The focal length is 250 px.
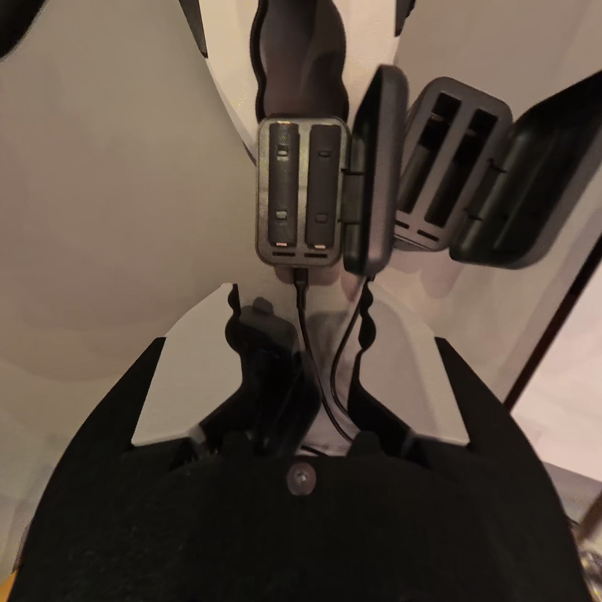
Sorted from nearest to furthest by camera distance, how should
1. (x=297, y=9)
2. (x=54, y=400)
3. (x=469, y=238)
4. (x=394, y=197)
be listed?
(x=394, y=197)
(x=469, y=238)
(x=297, y=9)
(x=54, y=400)

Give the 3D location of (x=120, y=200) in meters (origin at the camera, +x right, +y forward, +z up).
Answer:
(-0.133, 0.186, 0.074)

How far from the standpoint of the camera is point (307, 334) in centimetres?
19.2

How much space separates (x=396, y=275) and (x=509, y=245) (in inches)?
3.09

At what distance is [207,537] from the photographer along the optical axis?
4.2 cm

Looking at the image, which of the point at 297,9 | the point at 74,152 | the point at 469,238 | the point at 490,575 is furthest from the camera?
the point at 74,152

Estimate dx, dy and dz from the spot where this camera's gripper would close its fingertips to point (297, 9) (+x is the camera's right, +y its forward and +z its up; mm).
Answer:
(-2, 14, 174)

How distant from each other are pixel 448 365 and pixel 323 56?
0.198m

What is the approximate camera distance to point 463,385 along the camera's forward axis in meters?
0.072

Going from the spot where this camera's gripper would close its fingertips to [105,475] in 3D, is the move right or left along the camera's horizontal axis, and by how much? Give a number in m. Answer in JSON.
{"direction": "left", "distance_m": 0.042}

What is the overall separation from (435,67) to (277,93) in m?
0.102

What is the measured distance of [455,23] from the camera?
0.155 meters

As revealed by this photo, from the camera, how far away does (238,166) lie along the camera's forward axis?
0.583 ft

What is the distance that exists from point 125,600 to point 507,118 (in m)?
0.201

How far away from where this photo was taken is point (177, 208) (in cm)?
18.5

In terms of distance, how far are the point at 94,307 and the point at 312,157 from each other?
20.4cm

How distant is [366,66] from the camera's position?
11.7 cm

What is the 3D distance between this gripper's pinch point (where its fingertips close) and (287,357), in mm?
43

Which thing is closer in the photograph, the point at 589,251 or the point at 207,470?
the point at 207,470

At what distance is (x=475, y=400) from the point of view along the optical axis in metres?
0.068

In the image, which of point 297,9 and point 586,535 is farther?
point 586,535

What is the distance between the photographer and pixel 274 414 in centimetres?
14.3

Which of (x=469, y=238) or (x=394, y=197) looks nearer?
(x=394, y=197)

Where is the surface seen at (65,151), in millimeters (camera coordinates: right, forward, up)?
(-168, 181, 107)

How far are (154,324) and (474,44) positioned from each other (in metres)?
0.292

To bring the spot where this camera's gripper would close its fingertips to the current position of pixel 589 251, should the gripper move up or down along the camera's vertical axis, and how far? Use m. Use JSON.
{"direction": "up", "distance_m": 0.026}

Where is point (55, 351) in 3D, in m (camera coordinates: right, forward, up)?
(-0.206, 0.212, -0.042)
